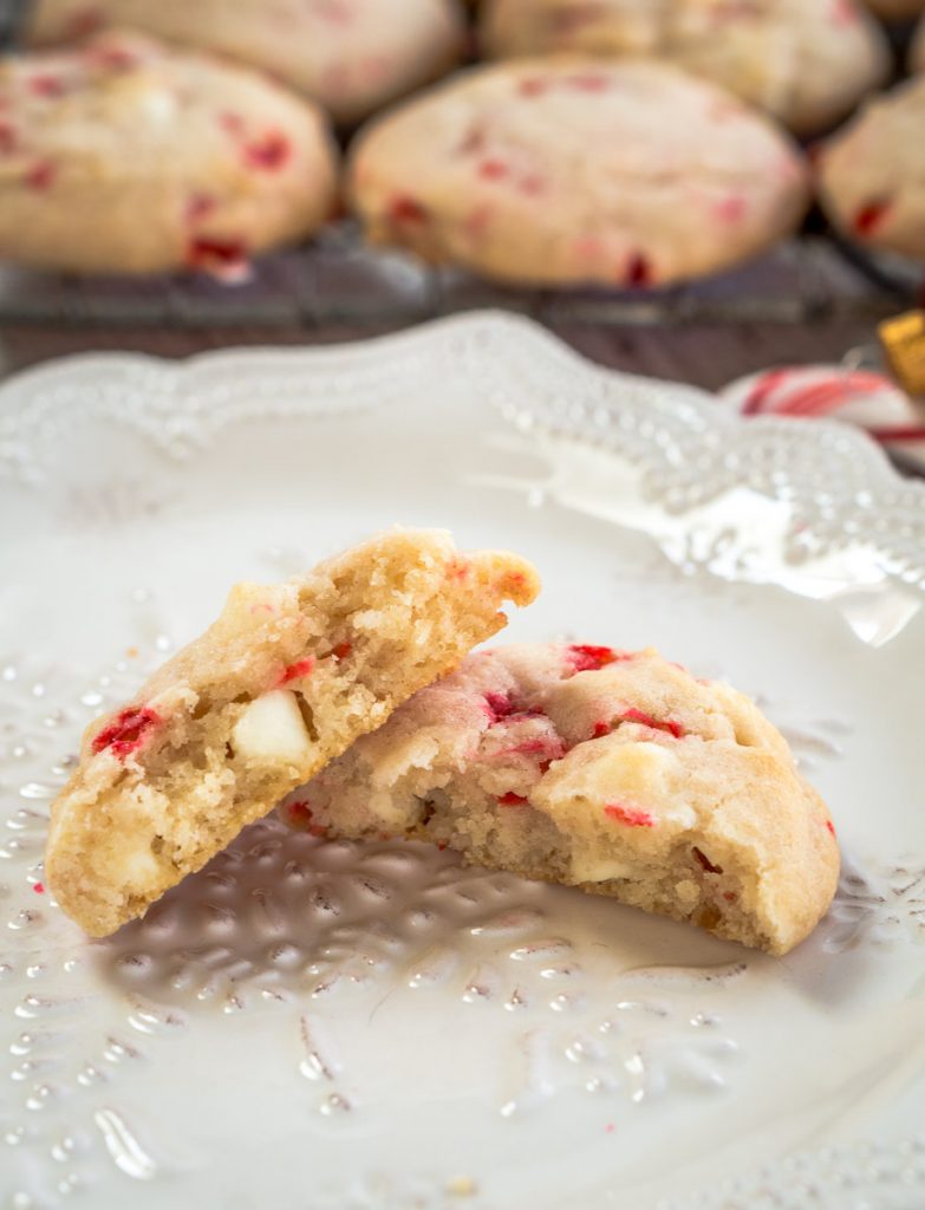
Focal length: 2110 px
The white chocolate chip seen at (272,732) has a depth from the camera of 24.3 cm.
The cookie half seen at (597,789) and the white chocolate chip seen at (272,732) are 3.8 cm apart.
In this image, the depth of the cookie half seen at (597,789) is roughly 24.1 cm.
